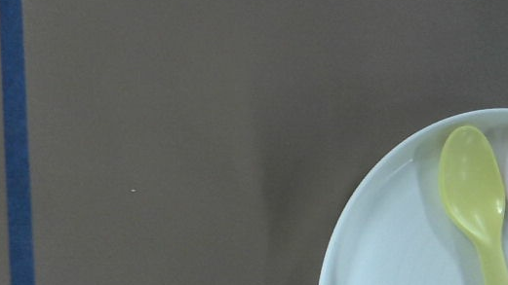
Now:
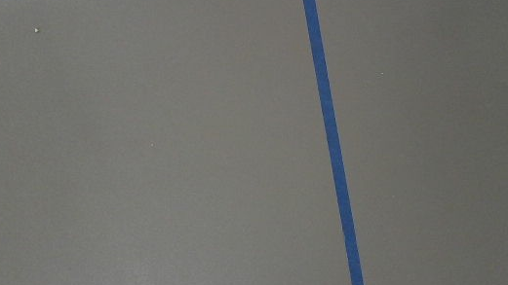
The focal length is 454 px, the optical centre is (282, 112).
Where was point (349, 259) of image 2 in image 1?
out of view
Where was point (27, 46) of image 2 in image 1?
out of view
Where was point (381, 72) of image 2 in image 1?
[134, 188]
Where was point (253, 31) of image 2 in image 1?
out of view
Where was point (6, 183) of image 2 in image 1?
out of view
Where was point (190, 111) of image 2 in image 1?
out of view
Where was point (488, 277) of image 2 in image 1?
out of view
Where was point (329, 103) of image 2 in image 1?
[28, 242]
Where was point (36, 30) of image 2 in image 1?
out of view
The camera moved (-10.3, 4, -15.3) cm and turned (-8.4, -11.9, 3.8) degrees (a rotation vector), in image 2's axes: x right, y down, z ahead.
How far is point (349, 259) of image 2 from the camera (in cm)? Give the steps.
Match in image 1: out of view, so can't triangulate
Estimated depth ≈ 38.0 cm
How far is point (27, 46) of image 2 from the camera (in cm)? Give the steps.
Match in image 1: out of view, so can't triangulate
Estimated depth ≈ 38.9 cm
